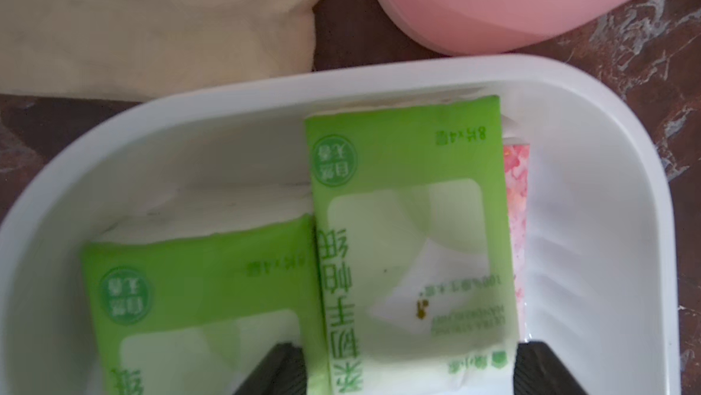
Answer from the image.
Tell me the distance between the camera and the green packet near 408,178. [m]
0.100 m

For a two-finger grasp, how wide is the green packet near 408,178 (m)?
0.050 m

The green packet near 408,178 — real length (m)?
0.070 m

